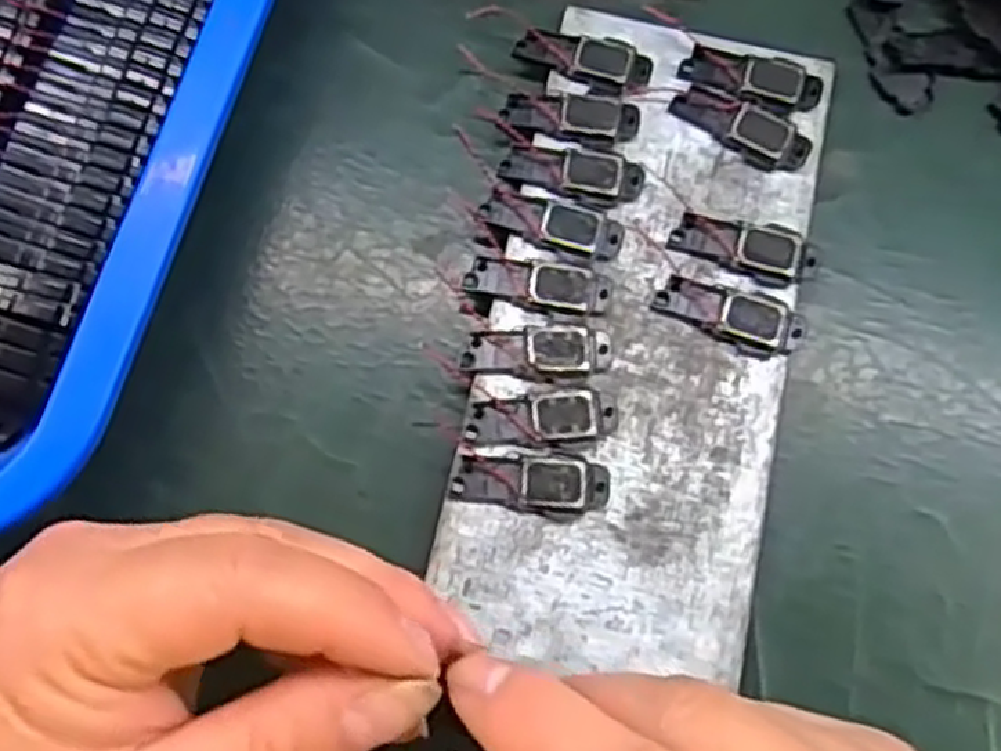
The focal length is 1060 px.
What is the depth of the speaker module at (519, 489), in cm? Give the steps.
Edge pixels: (450, 481), (609, 489)
Real size ≈ 4.0 cm
Size in pixels = √((609 - 450)² + (489 - 481)²) = 159 px
Distance from the camera = focal length × real size / size in pixels = 1060 × 4.0 / 159 = 26.7 cm
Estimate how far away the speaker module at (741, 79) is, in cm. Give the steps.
Edge pixels: (684, 59), (820, 98)
Real size ≈ 4.1 cm
Size in pixels = √((820 - 684)² + (98 - 59)²) = 141 px
Distance from the camera = focal length × real size / size in pixels = 1060 × 4.1 / 141 = 30.8 cm
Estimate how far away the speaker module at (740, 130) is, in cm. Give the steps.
Edge pixels: (673, 98), (807, 159)
Real size ≈ 4.2 cm
Size in pixels = √((807 - 673)² + (159 - 98)²) = 147 px
Distance from the camera = focal length × real size / size in pixels = 1060 × 4.2 / 147 = 30.3 cm
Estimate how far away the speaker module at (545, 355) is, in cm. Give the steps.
Edge pixels: (464, 352), (610, 351)
Real size ≈ 3.8 cm
Size in pixels = √((610 - 464)² + (352 - 351)²) = 146 px
Distance from the camera = focal length × real size / size in pixels = 1060 × 3.8 / 146 = 27.6 cm
